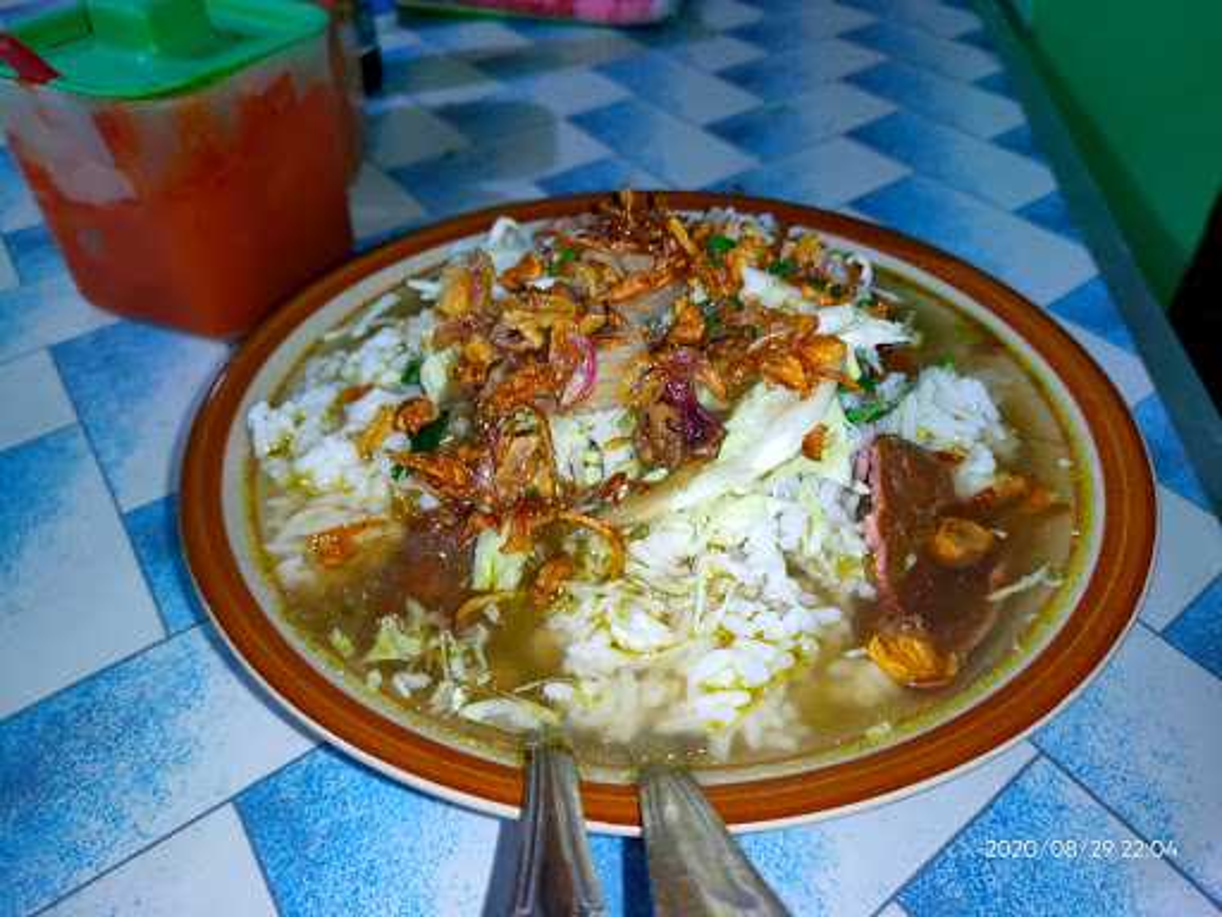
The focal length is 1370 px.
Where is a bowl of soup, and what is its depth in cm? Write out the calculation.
Pixel: (669, 507)
Opposite edges: (189, 493), (1149, 521)
Apparent size = √((1149 − 189)² + (521 − 493)²) = 960 px
Physical size ≈ 21.5 cm
Distance = focal length × physical size / apparent size = 1370 × 21.5 / 960 = 30.7 cm
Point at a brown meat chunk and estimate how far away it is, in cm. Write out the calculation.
Pixel: (915, 569)
Opposite edges: (898, 438), (939, 684)
Apparent size = √((939 − 898)² + (684 − 438)²) = 249 px
Physical size ≈ 5.4 cm
Distance = focal length × physical size / apparent size = 1370 × 5.4 / 249 = 29.7 cm
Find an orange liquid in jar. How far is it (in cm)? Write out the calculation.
Pixel: (211, 211)
Opposite edges: (68, 263), (344, 161)
Apparent size = √((344 − 68)² + (263 − 161)²) = 294 px
Physical size ≈ 9.1 cm
Distance = focal length × physical size / apparent size = 1370 × 9.1 / 294 = 42.4 cm
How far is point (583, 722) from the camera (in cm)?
27.3
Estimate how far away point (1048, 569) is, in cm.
28.8
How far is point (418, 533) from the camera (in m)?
0.310
